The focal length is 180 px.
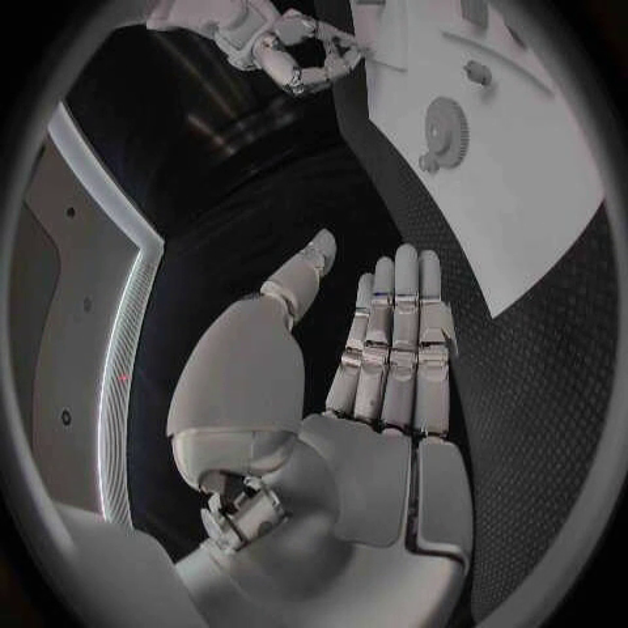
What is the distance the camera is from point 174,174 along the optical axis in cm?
89.7

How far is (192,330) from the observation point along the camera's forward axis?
848 millimetres

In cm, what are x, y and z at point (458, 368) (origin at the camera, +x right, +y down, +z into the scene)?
(22.0, 6.9, 21.7)

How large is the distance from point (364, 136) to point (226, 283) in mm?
854

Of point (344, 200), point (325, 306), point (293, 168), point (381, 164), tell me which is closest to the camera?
point (381, 164)

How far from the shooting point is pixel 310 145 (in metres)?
1.088

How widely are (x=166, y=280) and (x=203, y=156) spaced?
816 mm

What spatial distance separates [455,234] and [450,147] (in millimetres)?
85

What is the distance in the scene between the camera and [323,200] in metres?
0.923

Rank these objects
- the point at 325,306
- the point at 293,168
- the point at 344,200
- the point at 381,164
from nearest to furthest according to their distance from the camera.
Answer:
1. the point at 381,164
2. the point at 325,306
3. the point at 344,200
4. the point at 293,168

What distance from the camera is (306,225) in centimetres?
88.6

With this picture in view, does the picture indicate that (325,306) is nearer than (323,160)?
Yes

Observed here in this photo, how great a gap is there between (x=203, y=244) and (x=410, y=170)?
134.0 cm

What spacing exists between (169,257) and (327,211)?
140.5cm

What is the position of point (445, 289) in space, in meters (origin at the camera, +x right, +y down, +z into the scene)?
(0.193, -0.028, 0.223)

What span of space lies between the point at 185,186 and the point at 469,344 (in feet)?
5.697

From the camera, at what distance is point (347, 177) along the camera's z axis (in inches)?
37.51

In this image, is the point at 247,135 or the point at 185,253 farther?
the point at 185,253

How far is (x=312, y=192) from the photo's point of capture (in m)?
0.973

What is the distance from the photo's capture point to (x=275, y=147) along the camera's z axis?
104.3 cm

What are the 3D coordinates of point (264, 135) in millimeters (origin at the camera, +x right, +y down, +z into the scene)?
(-364, -990, 952)

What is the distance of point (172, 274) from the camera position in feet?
3.607

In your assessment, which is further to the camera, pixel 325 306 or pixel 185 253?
pixel 185 253
